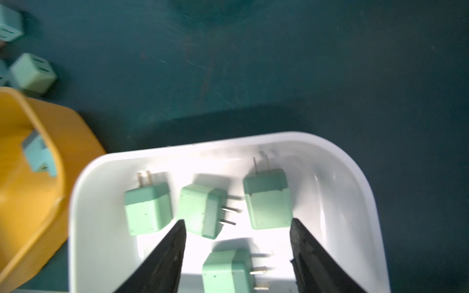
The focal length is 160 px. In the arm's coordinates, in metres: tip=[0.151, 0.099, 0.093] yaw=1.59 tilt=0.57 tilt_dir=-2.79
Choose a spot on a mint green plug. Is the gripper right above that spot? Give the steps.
Mint green plug: pixel (266, 185)
Going straight down, the gripper lands at: (248, 202)
Gap right in the image ≈ 0.016 m
Gap up in the image ≈ 0.015 m
Image right, in the arm's axes = (cos(yaw), sin(yaw)) = (cos(1.59), sin(1.59)) = (-0.019, 1.000)
Image up, in the arm's axes = (-sin(yaw), cos(yaw)) = (-1.000, -0.019)
Move = gap right × image right + gap up × image up = 0.016 × (-0.019, 1.000) + 0.015 × (-1.000, -0.019) = (-0.015, 0.016) m
Target = tip + move = (0.151, 0.099) + (-0.015, 0.016) = (0.136, 0.115) m
Length of the move = √((-0.015)² + 0.016²) = 0.022 m
Lined up (within 0.02 m)? 0.022 ≥ 0.02, so no
